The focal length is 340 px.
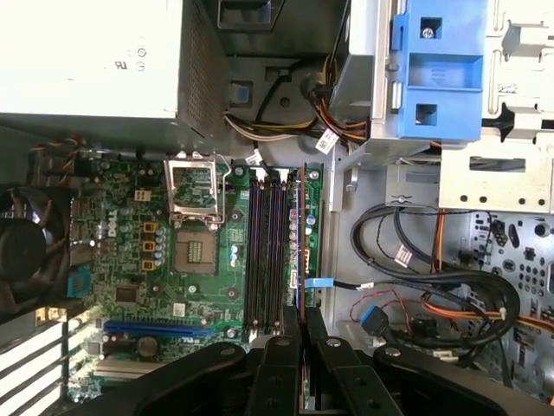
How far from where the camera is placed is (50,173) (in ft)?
0.933

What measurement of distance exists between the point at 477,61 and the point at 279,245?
8.34 inches

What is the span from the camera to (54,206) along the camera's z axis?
0.883 ft

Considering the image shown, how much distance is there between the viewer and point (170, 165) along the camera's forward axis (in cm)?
31.2

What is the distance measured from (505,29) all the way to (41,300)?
0.356 meters

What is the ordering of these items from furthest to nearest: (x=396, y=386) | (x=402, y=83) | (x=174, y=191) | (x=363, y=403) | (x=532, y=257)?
(x=174, y=191) > (x=532, y=257) > (x=402, y=83) > (x=396, y=386) > (x=363, y=403)

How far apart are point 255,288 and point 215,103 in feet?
0.560

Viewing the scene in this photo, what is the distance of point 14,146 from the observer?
25.1 cm

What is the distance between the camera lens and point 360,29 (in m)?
0.181

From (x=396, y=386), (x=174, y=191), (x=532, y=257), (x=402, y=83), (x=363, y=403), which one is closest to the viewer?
(x=363, y=403)

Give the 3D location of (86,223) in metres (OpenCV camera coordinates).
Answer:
(-0.189, 0.011, 0.338)

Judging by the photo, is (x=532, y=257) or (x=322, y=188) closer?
(x=532, y=257)

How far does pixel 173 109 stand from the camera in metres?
0.188

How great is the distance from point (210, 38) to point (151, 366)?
30.0 centimetres

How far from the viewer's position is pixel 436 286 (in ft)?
1.089

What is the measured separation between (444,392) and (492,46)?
0.583ft

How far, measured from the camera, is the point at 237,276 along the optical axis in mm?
333

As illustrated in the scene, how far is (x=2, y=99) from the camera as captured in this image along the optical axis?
0.192m

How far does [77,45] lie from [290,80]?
0.641 feet

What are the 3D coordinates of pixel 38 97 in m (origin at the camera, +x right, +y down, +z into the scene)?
(-0.135, -0.064, 0.191)

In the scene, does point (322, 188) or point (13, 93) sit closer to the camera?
point (13, 93)

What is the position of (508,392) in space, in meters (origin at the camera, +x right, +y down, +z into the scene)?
(0.057, 0.044, 0.084)

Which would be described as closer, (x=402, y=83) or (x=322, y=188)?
(x=402, y=83)
